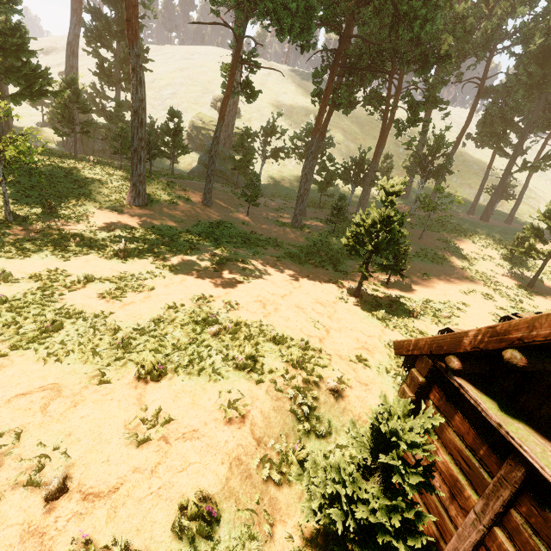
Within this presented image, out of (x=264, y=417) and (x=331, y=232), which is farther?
(x=331, y=232)

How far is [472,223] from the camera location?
111 ft

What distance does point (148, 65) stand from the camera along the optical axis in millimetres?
70312

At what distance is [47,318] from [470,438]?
10064mm

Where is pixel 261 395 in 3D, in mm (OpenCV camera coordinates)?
(-336, 2842, 6520)

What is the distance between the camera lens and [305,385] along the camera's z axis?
727 centimetres

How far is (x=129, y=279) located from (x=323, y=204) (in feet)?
96.1

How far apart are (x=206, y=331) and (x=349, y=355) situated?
4.81m

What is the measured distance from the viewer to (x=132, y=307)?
29.7 ft

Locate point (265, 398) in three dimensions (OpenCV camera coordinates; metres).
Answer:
(-0.23, 2.90, 6.51)

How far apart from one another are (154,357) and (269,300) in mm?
5209

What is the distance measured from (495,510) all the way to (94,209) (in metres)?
20.2

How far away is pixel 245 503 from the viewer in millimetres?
4867

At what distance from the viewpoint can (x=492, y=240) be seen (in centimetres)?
3030

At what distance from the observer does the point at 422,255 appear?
2461 centimetres

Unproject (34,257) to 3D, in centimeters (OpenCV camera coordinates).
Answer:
(-1017, -75, 1165)

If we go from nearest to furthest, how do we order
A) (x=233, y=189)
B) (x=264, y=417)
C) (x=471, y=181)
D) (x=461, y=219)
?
(x=264, y=417) < (x=233, y=189) < (x=461, y=219) < (x=471, y=181)

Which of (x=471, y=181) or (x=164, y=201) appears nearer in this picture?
(x=164, y=201)

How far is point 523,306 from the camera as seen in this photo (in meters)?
17.3

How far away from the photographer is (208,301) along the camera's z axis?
10.1 m

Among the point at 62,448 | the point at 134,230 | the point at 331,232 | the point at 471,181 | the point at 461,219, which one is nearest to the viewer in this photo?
the point at 62,448

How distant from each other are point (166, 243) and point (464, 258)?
85.6ft

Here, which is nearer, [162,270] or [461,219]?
[162,270]
